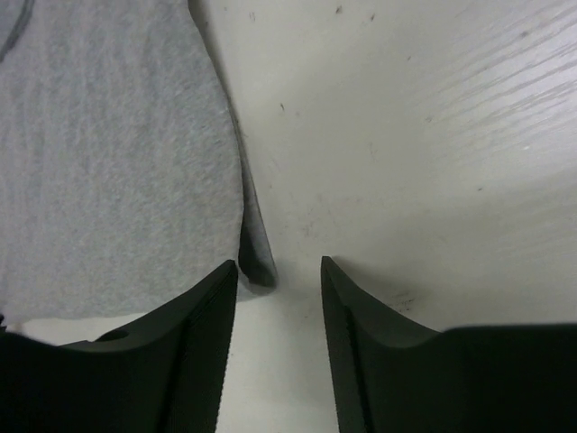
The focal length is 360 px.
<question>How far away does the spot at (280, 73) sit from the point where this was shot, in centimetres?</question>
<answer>15.2cm</answer>
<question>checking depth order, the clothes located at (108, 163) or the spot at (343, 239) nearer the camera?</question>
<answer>the spot at (343, 239)</answer>
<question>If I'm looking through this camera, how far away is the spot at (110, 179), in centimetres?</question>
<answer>24.7cm</answer>
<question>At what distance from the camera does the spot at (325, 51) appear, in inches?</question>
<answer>5.4in</answer>
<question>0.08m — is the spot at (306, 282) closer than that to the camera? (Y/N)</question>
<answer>N</answer>
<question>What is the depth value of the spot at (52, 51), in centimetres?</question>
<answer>27.2cm</answer>
